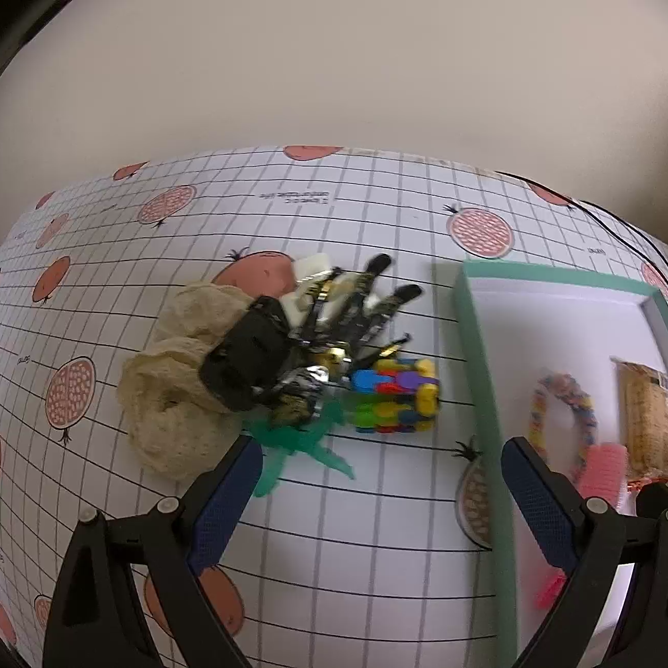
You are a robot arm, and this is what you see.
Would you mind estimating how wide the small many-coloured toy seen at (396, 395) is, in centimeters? It measures about 4.1 cm.
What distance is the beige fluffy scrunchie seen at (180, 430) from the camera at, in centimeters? The depth is 13.6 cm.
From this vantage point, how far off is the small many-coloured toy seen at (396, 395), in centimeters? I'd say 15.1 cm.
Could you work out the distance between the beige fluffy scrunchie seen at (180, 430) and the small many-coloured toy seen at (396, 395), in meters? ~0.114 m
